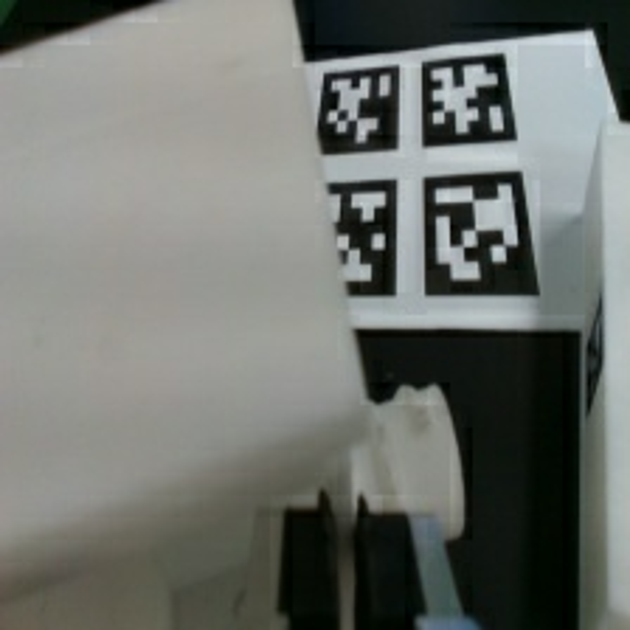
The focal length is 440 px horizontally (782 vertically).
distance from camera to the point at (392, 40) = 29.1cm
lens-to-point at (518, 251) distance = 20.4cm
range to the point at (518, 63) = 25.9cm
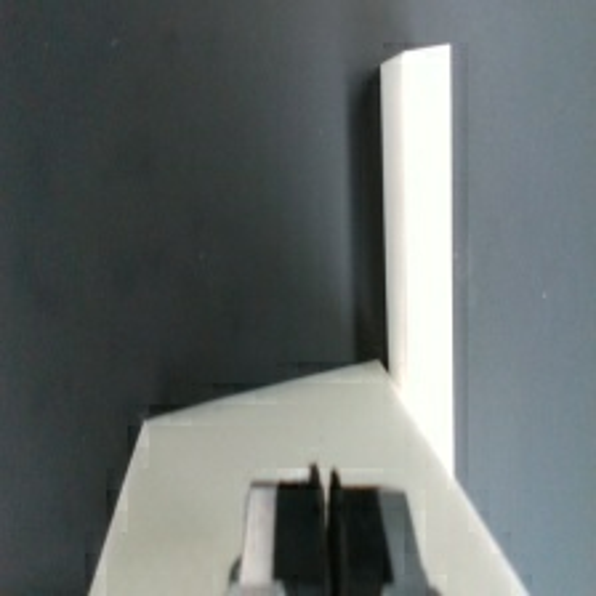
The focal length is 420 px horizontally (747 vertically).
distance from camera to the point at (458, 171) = 21.8cm
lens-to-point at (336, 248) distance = 21.3cm
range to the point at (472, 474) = 23.8cm
